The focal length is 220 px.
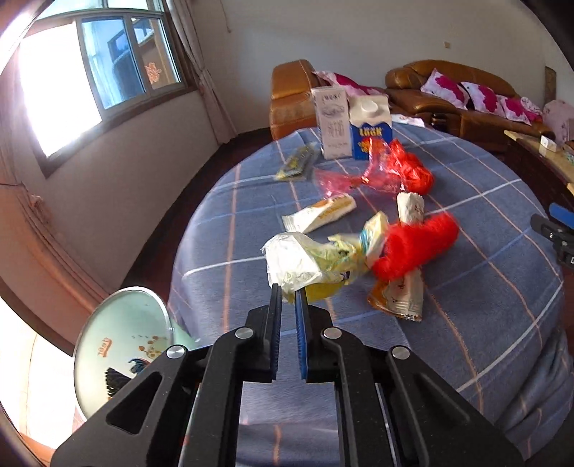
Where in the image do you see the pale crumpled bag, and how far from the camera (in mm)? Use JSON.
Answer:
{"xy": [305, 258], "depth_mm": 128}

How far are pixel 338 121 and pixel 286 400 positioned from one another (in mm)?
386

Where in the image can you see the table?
(484, 222)

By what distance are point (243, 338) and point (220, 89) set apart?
8.908 ft

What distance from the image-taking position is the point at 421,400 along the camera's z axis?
0.133 ft

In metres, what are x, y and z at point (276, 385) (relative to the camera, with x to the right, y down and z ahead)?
(-0.008, 0.107, 0.132)

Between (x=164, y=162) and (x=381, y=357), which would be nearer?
(x=381, y=357)

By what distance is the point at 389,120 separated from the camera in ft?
0.982

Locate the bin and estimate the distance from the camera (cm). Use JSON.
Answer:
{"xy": [122, 334], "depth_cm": 27.2}

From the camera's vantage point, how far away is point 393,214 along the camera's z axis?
0.804 ft

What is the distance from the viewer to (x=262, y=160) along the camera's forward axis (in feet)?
1.375

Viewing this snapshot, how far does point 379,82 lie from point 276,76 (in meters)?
1.491

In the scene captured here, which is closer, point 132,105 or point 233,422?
point 233,422

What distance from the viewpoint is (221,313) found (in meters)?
0.187

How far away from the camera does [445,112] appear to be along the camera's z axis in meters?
1.247

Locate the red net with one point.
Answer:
(413, 244)

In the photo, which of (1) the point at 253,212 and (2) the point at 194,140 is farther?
(2) the point at 194,140

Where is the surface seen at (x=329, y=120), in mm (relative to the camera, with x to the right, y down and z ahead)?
(71, -196, 336)

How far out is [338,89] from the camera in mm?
296

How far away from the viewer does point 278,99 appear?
112.1 centimetres

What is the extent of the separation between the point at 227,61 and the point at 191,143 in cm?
109.6
